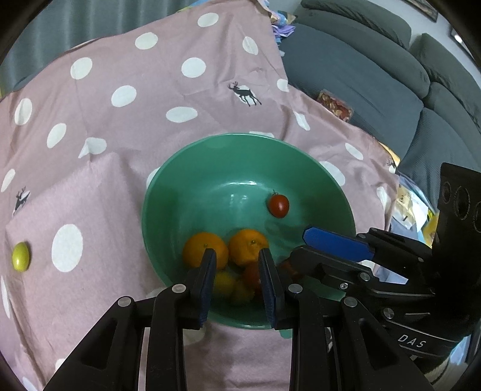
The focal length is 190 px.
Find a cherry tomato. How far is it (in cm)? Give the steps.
Position in the image: (279, 205)
Opposite edges: (266, 202), (289, 209)
Span in pixels = √((289 - 266)² + (209 - 202)²) = 24 px
Real span ≈ 3.2 cm
Depth = focal length × real span / span in pixels = 190 × 3.2 / 24 = 25.3 cm
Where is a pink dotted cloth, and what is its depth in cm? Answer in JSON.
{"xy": [144, 99], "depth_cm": 35.6}
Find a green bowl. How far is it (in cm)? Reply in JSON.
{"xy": [237, 136], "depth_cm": 21.3}
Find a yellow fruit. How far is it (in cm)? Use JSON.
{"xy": [224, 283], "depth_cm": 16.7}
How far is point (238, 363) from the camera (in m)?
0.134
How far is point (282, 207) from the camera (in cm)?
23.5
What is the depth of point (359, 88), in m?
0.451
